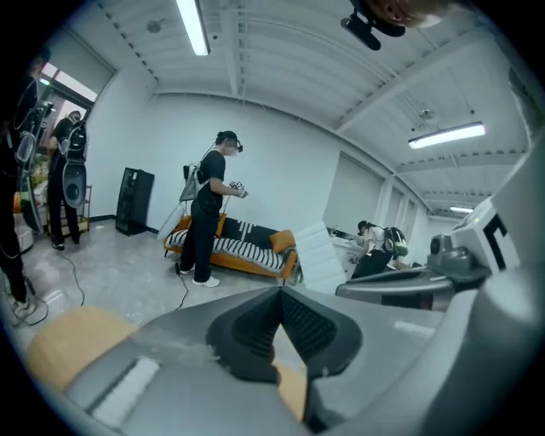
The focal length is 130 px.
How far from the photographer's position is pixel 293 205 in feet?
6.99

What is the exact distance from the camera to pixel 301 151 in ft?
6.59

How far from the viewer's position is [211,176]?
1042 mm

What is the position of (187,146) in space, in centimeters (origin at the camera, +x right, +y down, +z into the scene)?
(-144.5, -126.3, 170.4)

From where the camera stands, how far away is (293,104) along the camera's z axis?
169.1 cm

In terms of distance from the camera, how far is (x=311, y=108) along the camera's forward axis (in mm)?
1719

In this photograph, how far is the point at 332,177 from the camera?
7.125ft

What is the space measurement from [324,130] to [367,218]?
6.837 feet

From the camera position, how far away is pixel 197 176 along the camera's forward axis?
1.05m

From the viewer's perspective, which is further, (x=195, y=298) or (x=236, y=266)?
(x=236, y=266)

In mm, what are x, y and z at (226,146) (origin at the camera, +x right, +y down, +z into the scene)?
(-502, -769, 1154)

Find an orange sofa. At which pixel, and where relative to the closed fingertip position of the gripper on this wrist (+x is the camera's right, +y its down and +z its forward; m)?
(243, 246), offset (-0.440, 0.266, 1.563)

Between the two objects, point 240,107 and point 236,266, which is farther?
point 240,107

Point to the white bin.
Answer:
[319, 255]

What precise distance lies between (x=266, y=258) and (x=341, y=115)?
253.3 cm

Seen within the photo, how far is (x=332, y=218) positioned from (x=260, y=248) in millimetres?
1540

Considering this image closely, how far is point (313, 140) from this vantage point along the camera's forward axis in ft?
6.59

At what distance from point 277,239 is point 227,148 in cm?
125.2

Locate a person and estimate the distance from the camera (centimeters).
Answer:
[209,209], 108.4 centimeters

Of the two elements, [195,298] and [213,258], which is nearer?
[195,298]
